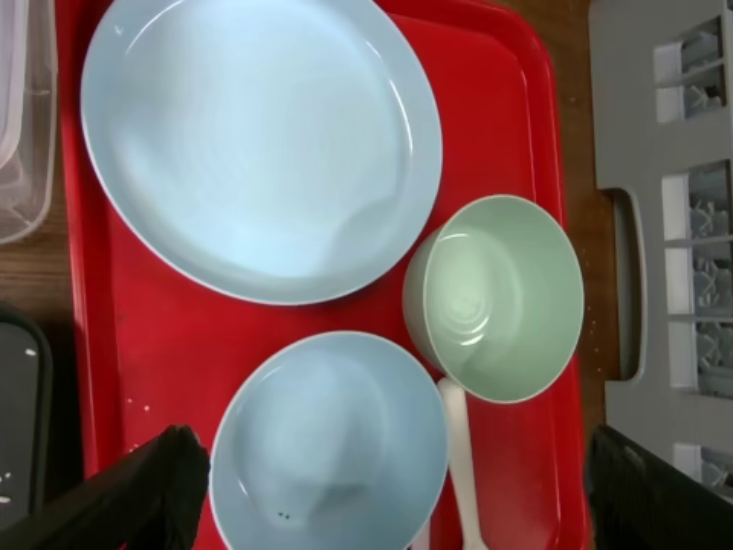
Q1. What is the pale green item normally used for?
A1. It looks like a cup, which is normally used for holding drinks.

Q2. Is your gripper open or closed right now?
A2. It's open.

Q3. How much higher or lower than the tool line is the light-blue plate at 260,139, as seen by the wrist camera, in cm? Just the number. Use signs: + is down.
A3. -2.2

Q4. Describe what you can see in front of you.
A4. I'm looking down at a red tray on a wooden surface, holding two pale blue dishes, a pale green cup and a white utensil partly hidden beneath the dishes. To the right is a grey plastic item with rectangular openings, and a clear plastic container and a dark object sit at the left edge. My two dark gripper fingers show at the bottom corners.

